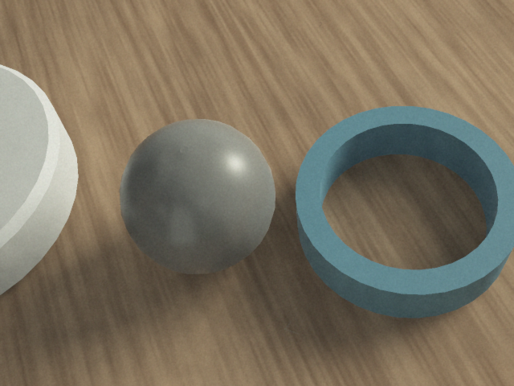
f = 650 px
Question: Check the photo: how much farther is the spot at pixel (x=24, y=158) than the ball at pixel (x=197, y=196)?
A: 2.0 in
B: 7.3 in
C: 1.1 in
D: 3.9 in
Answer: A

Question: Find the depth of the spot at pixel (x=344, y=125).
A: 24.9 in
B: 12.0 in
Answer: B

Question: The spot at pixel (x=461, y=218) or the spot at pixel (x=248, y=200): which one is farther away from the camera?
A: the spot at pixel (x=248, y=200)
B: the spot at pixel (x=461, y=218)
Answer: B

